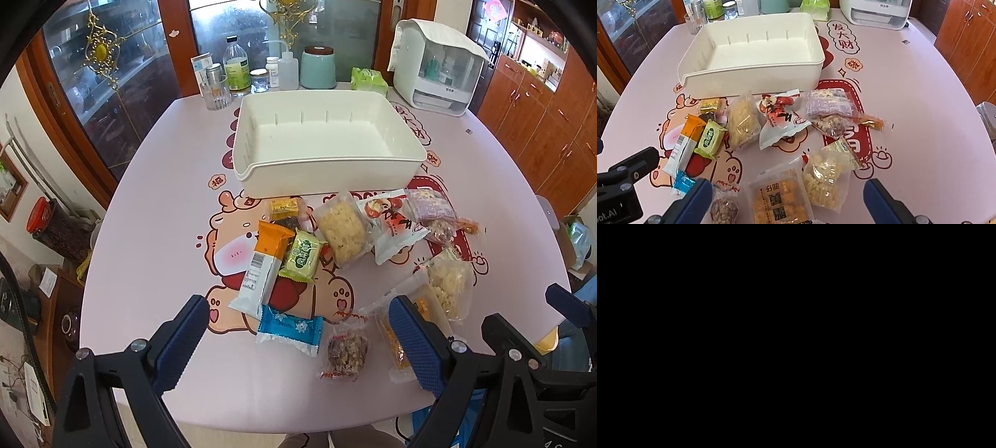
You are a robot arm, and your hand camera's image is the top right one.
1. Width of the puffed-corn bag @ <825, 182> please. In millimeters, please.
~70 mm
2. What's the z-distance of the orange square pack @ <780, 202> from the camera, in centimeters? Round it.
~24 cm
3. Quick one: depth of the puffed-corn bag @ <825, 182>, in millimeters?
~257 mm
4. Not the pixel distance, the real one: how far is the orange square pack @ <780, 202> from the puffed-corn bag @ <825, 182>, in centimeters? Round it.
~7 cm
